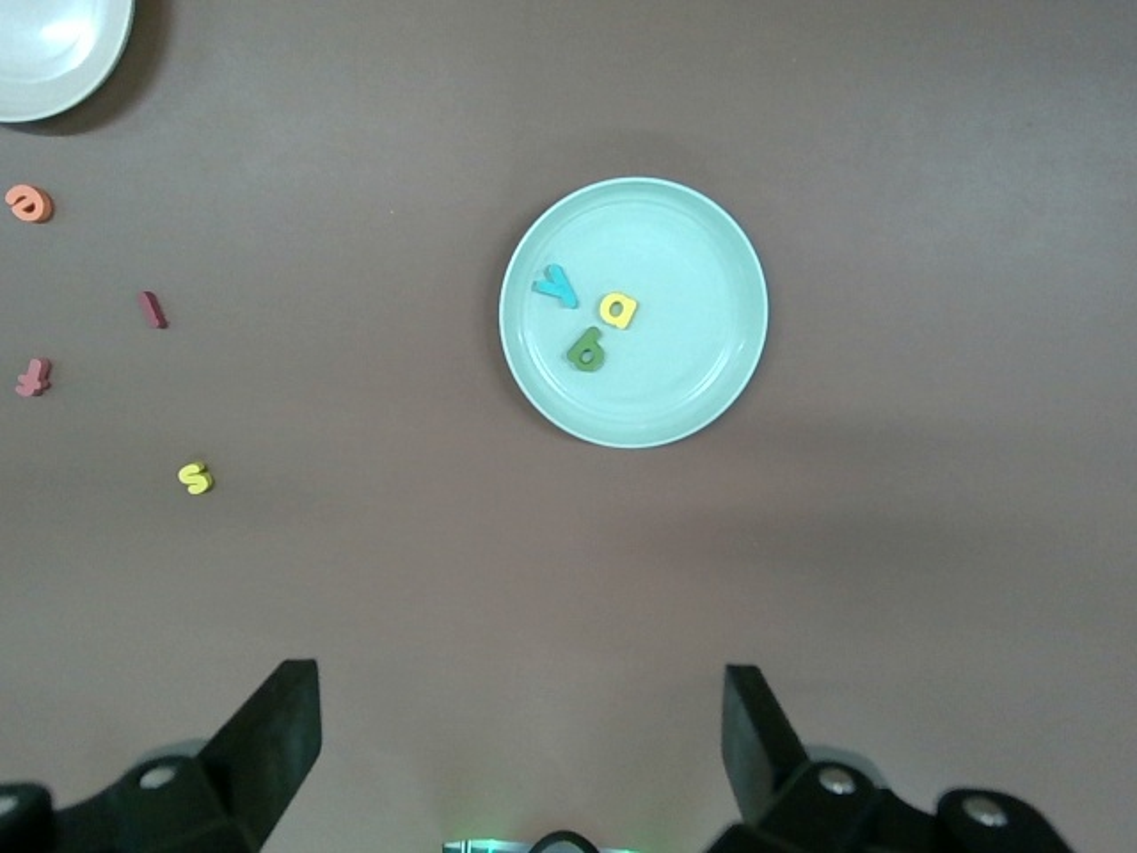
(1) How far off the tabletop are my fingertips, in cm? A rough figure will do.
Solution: 39
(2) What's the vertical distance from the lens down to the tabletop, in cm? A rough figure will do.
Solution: 54
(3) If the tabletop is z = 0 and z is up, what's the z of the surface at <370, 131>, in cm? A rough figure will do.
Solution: 0
